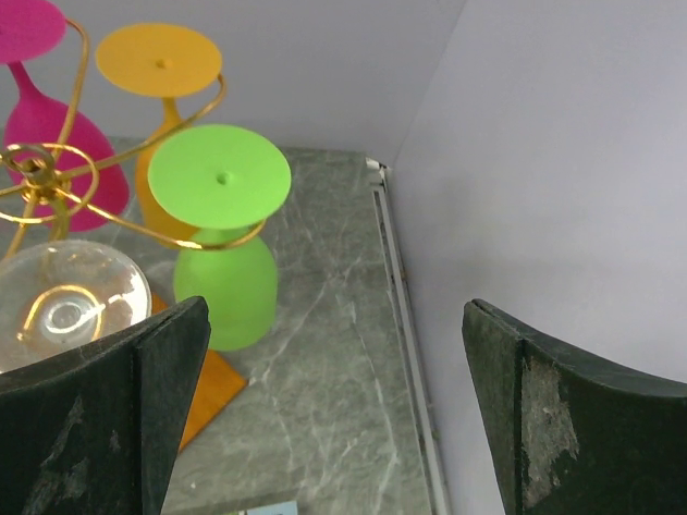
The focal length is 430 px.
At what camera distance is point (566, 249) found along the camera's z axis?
34.9 centimetres

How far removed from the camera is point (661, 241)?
269 millimetres

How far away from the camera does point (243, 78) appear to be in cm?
59.5

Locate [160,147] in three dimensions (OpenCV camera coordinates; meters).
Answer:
(-0.100, -0.060, 0.234)

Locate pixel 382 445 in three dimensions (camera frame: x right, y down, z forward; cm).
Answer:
(4.7, 22.5, 51.0)

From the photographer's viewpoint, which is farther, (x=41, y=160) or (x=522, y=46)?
(x=522, y=46)

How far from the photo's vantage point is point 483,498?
0.458 m

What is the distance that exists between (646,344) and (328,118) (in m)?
0.527

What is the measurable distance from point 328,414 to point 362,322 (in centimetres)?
12.9

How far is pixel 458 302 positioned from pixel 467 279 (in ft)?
0.114

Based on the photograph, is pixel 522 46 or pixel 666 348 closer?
pixel 666 348

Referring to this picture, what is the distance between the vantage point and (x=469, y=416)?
49.1 cm

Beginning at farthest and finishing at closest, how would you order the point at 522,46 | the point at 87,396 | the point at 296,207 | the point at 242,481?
the point at 296,207 → the point at 242,481 → the point at 522,46 → the point at 87,396

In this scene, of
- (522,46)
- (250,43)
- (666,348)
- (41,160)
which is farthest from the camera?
(250,43)

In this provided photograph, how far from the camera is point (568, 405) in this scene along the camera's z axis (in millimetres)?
75

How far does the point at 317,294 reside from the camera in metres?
0.593

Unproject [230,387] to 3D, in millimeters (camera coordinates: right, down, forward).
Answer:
(-129, 148, 490)

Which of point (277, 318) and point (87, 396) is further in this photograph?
point (277, 318)

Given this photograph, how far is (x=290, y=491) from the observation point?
1.528 feet

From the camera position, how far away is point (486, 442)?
0.458 metres

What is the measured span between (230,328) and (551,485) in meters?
0.269

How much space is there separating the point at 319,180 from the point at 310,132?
7.9 centimetres

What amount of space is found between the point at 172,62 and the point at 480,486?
0.497 metres
